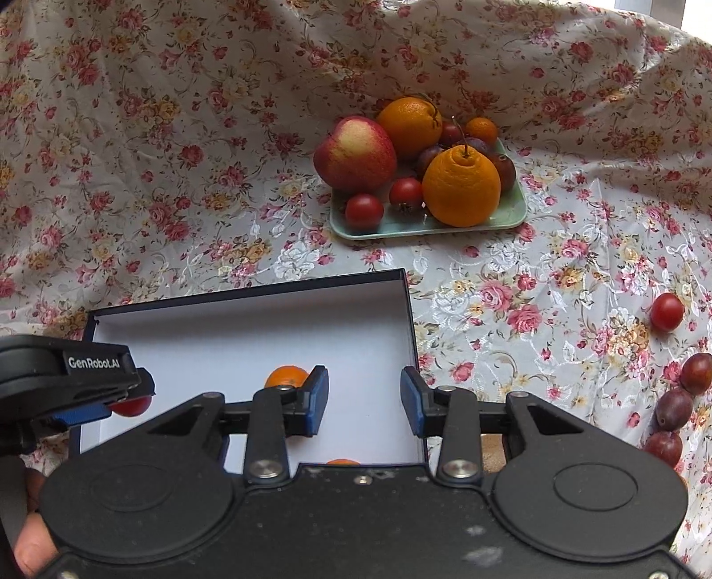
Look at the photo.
Prompt: how far away is pixel (507, 203) from the camera in this shot
(Unit: cm)
Response: 28.5

Prompt: How far into the scene is pixel (105, 435), counting from the camera? (Unit: cm)
Response: 23.0

Prompt: Can you see whether pixel (313, 93) or pixel (244, 329) is farther from the camera?
Response: pixel (313, 93)

Prompt: What's the camera depth reading for pixel (301, 72)? (Unit: cm)
Response: 28.3

Prompt: What distance is there between pixel (507, 203) and pixel (637, 216)? (Unit: cm)
Response: 15.6

Prompt: Guess how far pixel (394, 135) is from the lens. (Unit: cm)
Response: 28.8

Prompt: Could you estimate how far pixel (637, 216) is from the camera? (Unit: cm)
Response: 25.8

